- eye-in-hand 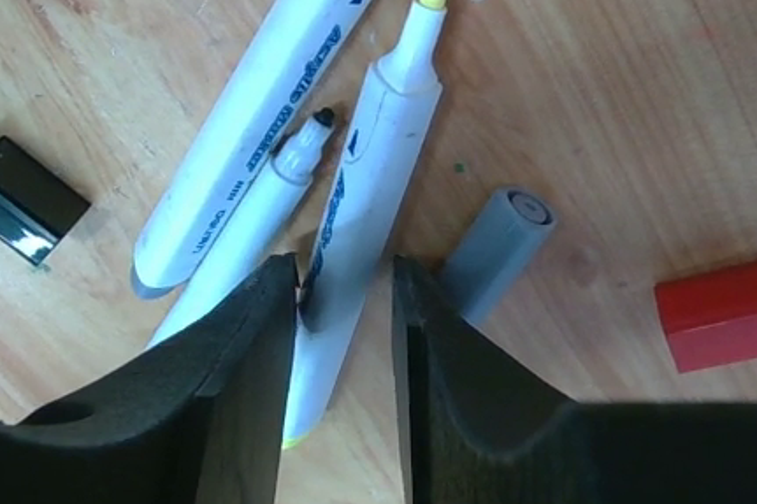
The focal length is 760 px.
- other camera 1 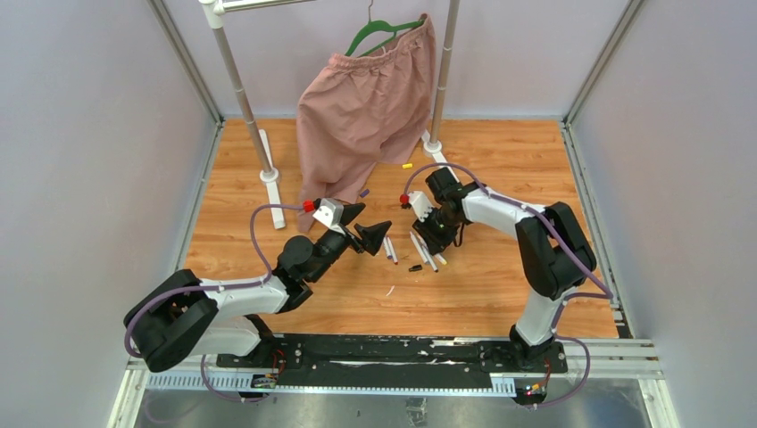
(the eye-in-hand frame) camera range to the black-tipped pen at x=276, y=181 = 14 centimetres
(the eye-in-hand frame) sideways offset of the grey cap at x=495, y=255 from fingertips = right: 3 centimetres
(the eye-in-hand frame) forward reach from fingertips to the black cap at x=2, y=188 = 1 centimetre
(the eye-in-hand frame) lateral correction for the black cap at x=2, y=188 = left: 6 centimetres
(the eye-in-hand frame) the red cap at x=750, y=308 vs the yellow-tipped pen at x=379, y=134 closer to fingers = the yellow-tipped pen
